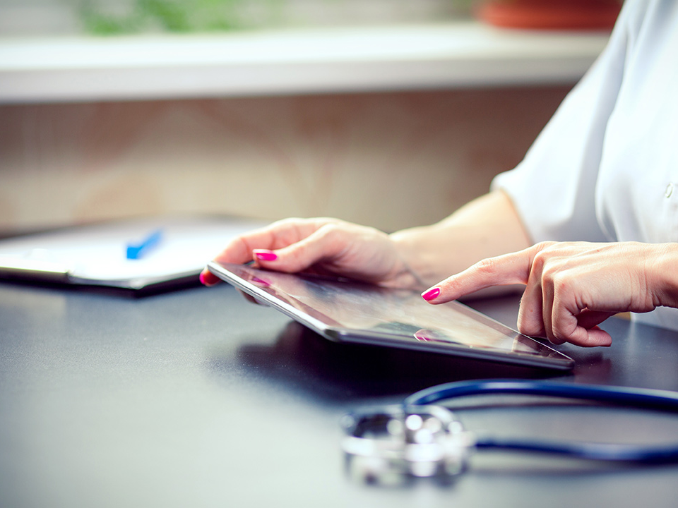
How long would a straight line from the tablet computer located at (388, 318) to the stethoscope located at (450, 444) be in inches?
7.1
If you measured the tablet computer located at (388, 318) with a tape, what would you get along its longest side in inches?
10.5
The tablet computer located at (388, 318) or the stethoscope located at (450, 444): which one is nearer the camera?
stethoscope
